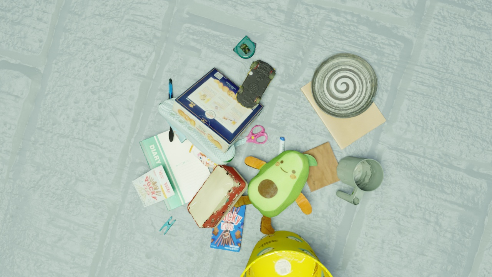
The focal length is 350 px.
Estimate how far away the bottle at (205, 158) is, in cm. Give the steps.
Edge pixels: (189, 147), (214, 167)
Actual size across the view ≈ 8.8 cm
Size in the image = √((214 − 189)² + (167 − 147)²) = 32 px
Depth = focal length × actual size / size in the image = 350 × 8.8 / 32 = 96.3 cm
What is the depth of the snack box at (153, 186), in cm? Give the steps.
Edge pixels: (137, 193), (168, 178)
Actual size across the view ≈ 9.3 cm
Size in the image = √((168 − 137)² + (193 − 178)²) = 34 px
Depth = focal length × actual size / size in the image = 350 × 9.3 / 34 = 95.7 cm
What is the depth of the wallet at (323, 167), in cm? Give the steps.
Edge pixels: (312, 148), (327, 185)
Actual size across the view ≈ 11.2 cm
Size in the image = √((327 − 312)² + (185 − 148)²) = 40 px
Depth = focal length × actual size / size in the image = 350 × 11.2 / 40 = 98.0 cm
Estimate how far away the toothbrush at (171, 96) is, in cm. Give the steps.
Edge pixels: (171, 78), (170, 141)
Actual size across the view ≈ 17.8 cm
Size in the image = √((171 − 170)² + (141 − 78)²) = 63 px
Depth = focal length × actual size / size in the image = 350 × 17.8 / 63 = 98.9 cm
